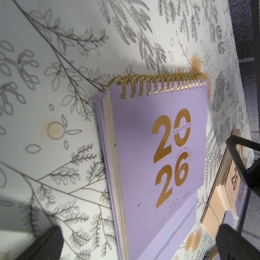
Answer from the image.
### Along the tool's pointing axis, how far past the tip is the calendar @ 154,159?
Approximately 5.4 cm.

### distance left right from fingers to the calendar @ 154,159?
Looks like 1.4 cm right.

